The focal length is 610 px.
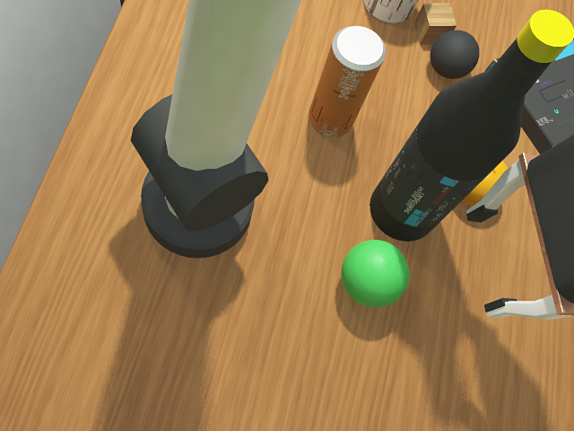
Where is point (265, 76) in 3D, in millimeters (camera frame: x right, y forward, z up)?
(-14, 411, 94)

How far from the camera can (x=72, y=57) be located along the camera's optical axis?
0.95 metres

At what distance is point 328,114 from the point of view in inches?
25.84

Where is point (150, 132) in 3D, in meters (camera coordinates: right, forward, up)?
(-0.117, 0.514, 0.071)

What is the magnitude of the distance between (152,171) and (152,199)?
7.9cm

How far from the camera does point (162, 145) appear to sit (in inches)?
19.97

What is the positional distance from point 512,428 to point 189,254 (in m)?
0.36

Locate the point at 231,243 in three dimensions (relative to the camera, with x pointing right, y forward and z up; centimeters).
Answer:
(-5.6, 61.5, -2.9)

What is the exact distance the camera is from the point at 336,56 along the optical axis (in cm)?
58.2

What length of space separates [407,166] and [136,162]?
288 mm

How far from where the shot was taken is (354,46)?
1.919ft

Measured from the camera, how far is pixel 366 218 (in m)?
0.67

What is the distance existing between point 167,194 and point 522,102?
0.961 ft

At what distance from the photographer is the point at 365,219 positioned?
0.67 meters

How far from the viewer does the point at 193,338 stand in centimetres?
58.8

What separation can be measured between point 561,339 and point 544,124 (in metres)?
0.25

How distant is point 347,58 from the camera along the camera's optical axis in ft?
1.90
